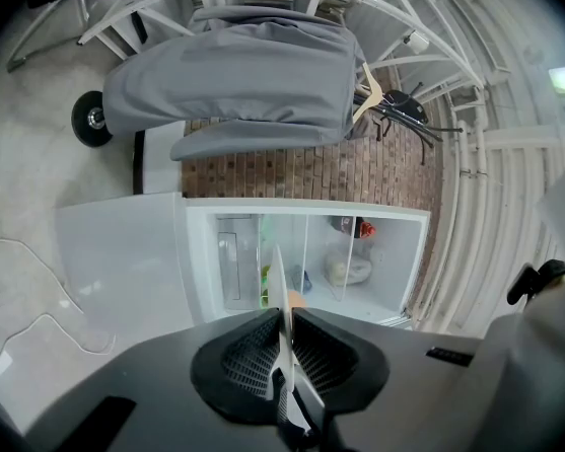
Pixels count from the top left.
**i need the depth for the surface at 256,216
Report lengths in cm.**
It's about 49.9 cm away.

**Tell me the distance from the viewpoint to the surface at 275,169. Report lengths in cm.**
94.3 cm.

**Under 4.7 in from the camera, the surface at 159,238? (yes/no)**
No

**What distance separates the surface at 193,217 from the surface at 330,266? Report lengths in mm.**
It's about 707 mm.

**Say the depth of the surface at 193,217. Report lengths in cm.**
The camera is 36.8 cm from the surface at 193,217.

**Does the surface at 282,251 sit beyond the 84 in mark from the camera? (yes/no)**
No

